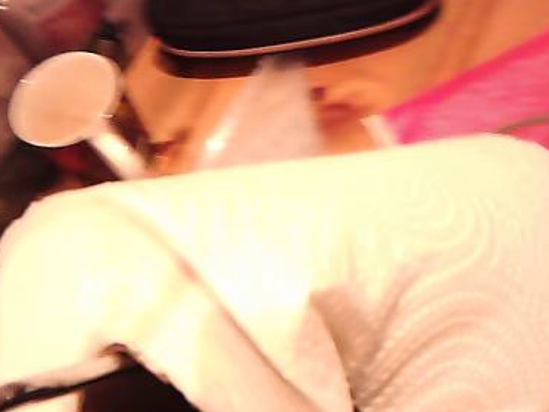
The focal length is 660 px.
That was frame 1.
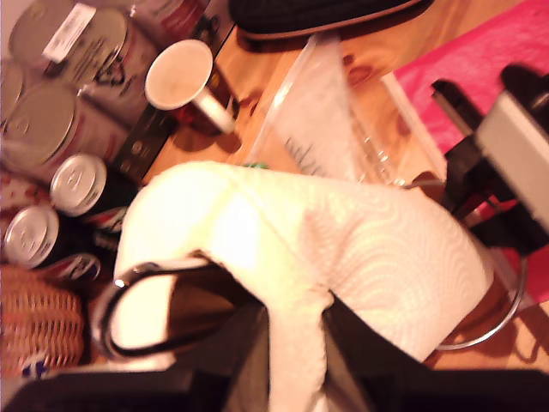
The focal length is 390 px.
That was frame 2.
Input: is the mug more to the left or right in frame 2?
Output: Left.
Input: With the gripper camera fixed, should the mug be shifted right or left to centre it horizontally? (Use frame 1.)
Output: Right.
